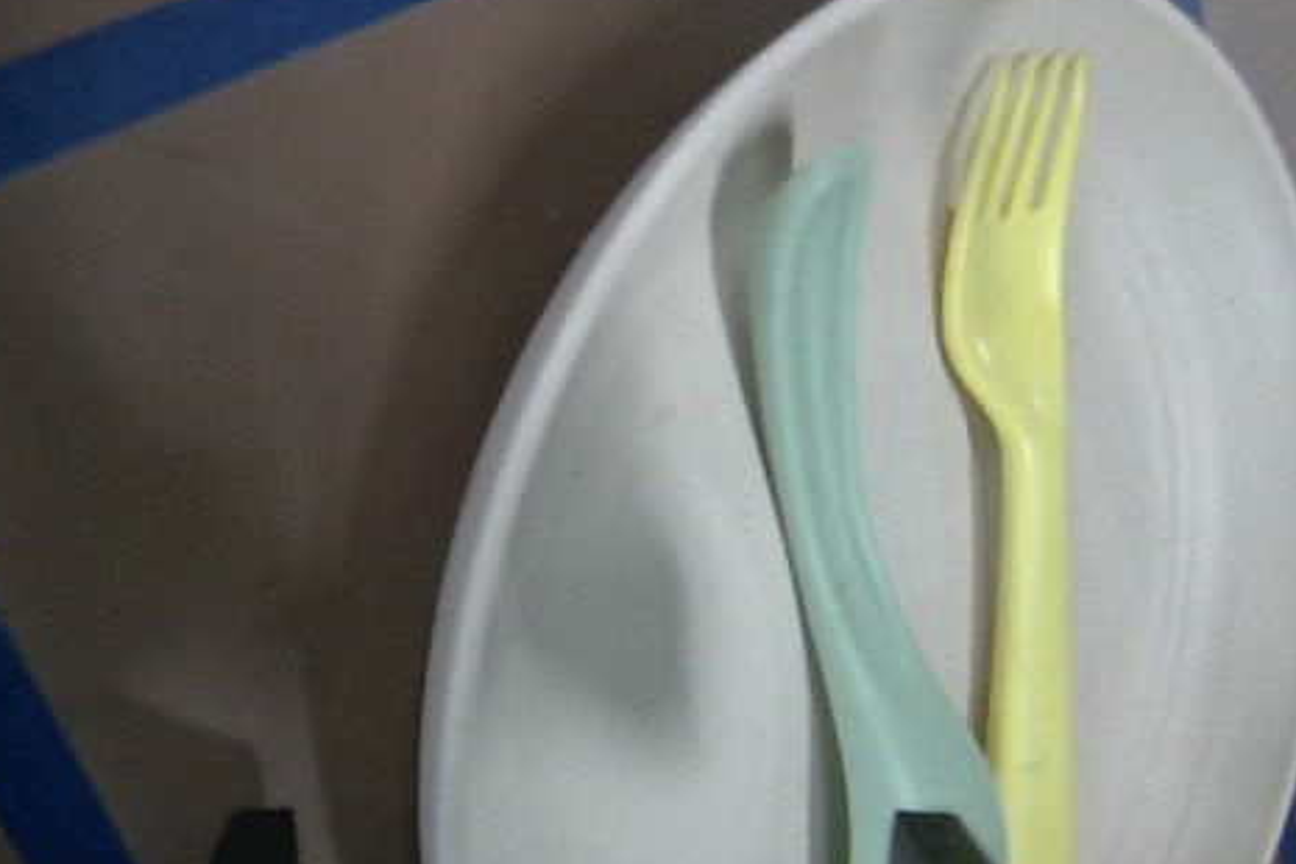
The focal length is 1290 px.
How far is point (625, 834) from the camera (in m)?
0.188
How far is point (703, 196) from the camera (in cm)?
18.3
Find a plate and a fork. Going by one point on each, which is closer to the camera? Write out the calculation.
Plate: pixel (625, 770), depth ≈ 18.7 cm
Fork: pixel (1007, 227), depth ≈ 20.8 cm
Depths: 18.7 < 20.8
Closer: plate
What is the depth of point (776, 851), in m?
0.207
